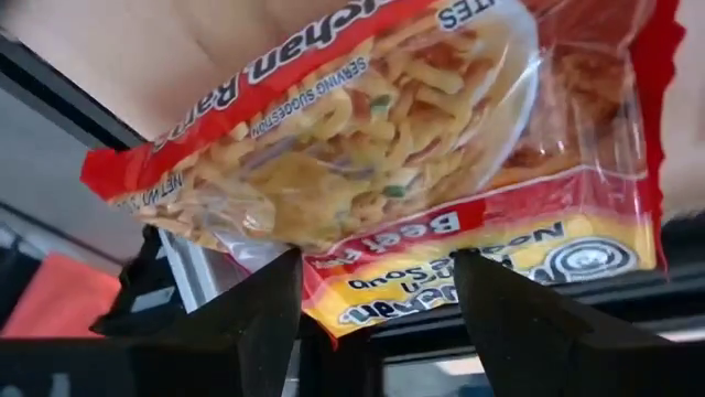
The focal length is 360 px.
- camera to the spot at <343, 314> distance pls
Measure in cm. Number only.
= 12.7
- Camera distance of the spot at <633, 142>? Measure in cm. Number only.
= 8.0
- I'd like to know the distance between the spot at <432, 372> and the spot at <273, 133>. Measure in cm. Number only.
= 17.0
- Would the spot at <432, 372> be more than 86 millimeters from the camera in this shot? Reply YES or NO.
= YES
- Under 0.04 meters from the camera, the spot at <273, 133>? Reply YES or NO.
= NO
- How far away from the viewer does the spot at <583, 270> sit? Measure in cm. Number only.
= 10.2
